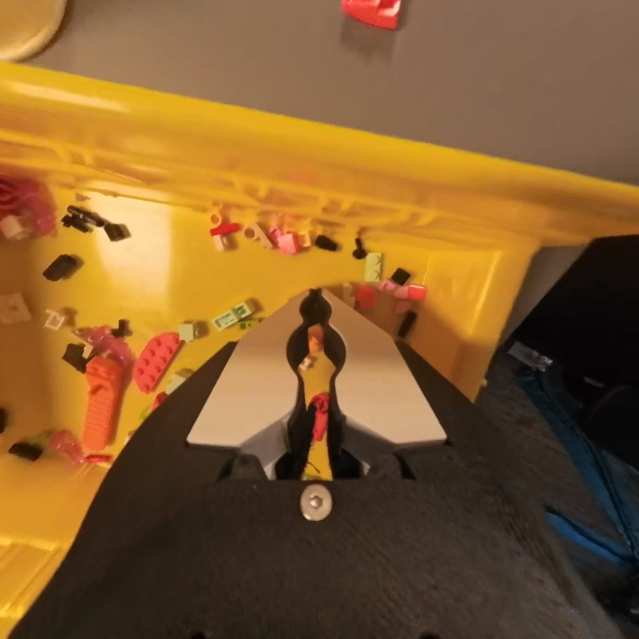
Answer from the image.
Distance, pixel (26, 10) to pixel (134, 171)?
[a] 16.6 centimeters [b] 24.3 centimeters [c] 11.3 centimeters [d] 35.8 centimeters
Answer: c
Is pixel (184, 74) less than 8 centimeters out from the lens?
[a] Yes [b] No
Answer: b
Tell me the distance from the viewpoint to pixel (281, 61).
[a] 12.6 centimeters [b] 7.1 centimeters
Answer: a
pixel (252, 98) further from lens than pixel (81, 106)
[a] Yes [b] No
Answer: a
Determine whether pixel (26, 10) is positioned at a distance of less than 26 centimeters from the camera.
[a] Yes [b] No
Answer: a
